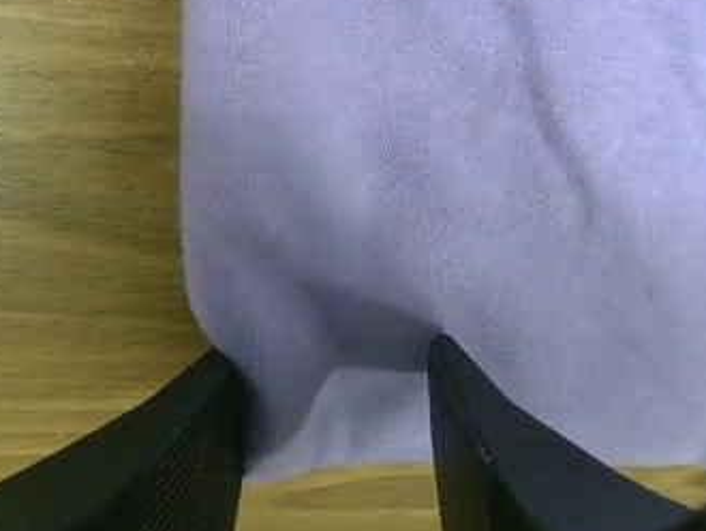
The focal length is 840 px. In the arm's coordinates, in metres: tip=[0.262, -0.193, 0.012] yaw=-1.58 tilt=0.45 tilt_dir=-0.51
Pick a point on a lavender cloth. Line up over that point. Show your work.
Lavender cloth: at (615, 50)
Where the gripper would land: (334, 345)
Gap right in the picture ≈ 0.046 m
Gap up in the picture ≈ 0.050 m
Picture right, in the arm's axes = (cos(yaw), sin(yaw)) = (cos(-1.58), sin(-1.58)) = (-0.009, -1.000)
Picture up, in the arm's axes = (-sin(yaw), cos(yaw)) = (1.000, -0.009)
Move = gap right · picture right + gap up · picture up = 0.046 · (-0.009, -1.000) + 0.050 · (1.000, -0.009) = (0.050, -0.046) m
New position = tip + move = (0.262, -0.193) + (0.050, -0.046) = (0.312, -0.239) m
Distance to move = √(0.050² + (-0.046)²) = 0.068 m
Lined up before moving (within 0.02 m)? 0.068 ≥ 0.02, so no
